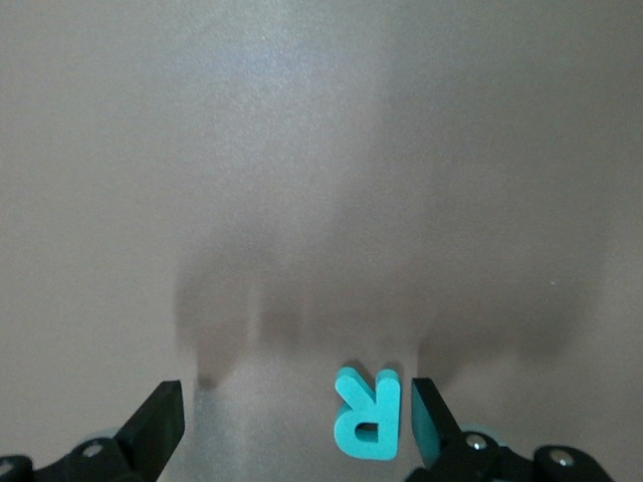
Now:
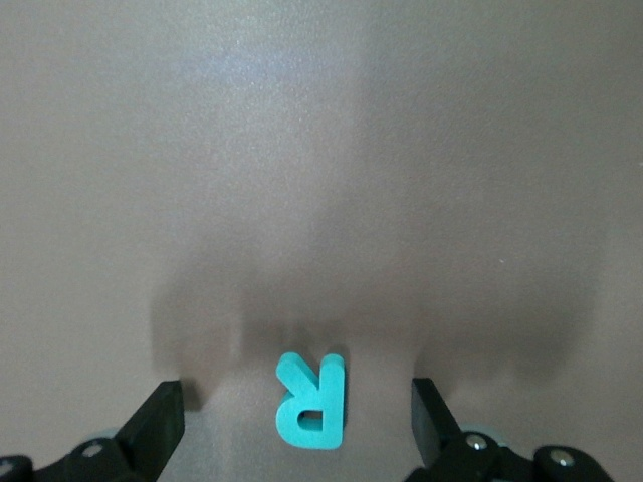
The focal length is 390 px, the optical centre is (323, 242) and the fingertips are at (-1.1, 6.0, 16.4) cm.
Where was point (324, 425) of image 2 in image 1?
[379, 437]
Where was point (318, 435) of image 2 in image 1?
[374, 447]
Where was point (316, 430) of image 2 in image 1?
[372, 442]
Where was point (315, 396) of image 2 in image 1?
[372, 409]
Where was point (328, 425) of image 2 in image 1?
[383, 437]
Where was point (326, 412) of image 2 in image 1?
[381, 425]
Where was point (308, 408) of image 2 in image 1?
[365, 421]
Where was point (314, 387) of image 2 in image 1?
[372, 401]
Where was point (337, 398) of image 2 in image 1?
[392, 412]
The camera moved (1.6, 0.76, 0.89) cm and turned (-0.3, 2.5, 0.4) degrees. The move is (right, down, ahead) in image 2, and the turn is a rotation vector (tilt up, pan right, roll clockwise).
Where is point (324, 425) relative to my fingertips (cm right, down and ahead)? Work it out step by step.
In image 1: (379, 437)
Lens distortion: small
Without the rotation = (379, 437) rotated by (0.3, -2.5, -0.4) degrees = (363, 433)
Parallax in x = 363 - 324 = 39 px
Pixels from centre = 363 - 323 = 40 px
Depth = (focal length × move right - pixels from centre × move ahead) / parallax = (390 × 1.6 - 40 × 0.89) / 39 = (624 - 35.6) / 39 = 588.4 / 39 = 15.1 cm
Right of the camera = (x - centre x) × depth / focal length = (324 - 323) × 15.1 / 390 = 0.0 cm
Down from the camera = (y - centre y) × depth / focal length = (425 - 242) × 15.1 / 390 = 7.1 cm
From the fingertips = (right, down, depth) - fingertips = (0.0, 7.1, 15.1) - (-1.1, 6.0, 16.4) = (1.1, 1.1, -1.3) cm
Between the fingers? maybe
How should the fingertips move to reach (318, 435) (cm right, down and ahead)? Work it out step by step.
In image 1: (374, 447)
Lens distortion: small
Without the rotation = (374, 447) rotated by (0.3, -2.5, -0.4) degrees = (358, 443)
Parallax in x = 358 - 318 = 40 px
Pixels from centre = 358 - 323 = 35 px
Depth = (focal length × move right - pixels from centre × move ahead) / parallax = (390 × 1.6 - 35 × 0.89) / 40 = (624 - 31.15) / 40 = 592.85 / 40 = 14.8 cm
Right of the camera = (x - centre x) × depth / focal length = (318 - 323) × 14.8 / 390 = -0.2 cm
Down from the camera = (y - centre y) × depth / focal length = (435 - 242) × 14.8 / 390 = 7.3 cm
From the fingertips = (right, down, depth) - fingertips = (-0.2, 7.3, 14.8) - (-1.1, 6.0, 16.4) = (0.9, 1.3, -1.6) cm
Between the fingers? maybe
